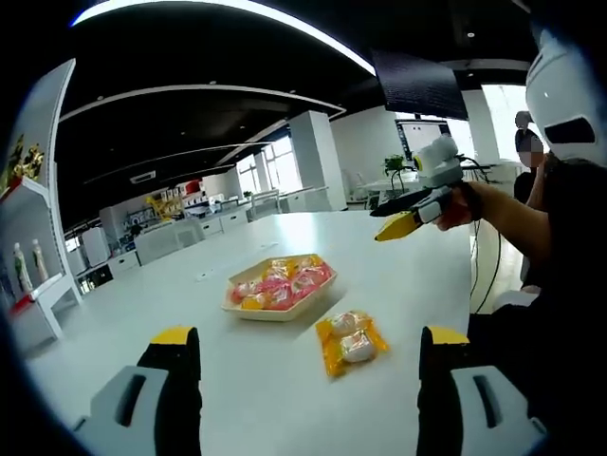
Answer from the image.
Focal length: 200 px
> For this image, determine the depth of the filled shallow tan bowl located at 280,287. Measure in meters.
Around 0.317 meters
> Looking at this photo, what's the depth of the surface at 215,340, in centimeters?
Around 24.4 centimeters
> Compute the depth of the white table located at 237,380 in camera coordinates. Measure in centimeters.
Around 17.0 centimeters
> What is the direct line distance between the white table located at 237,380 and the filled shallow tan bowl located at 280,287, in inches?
Around 6.7 inches
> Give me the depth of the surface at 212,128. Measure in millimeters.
Around 3697 millimeters
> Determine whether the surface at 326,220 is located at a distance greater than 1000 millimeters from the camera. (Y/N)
N
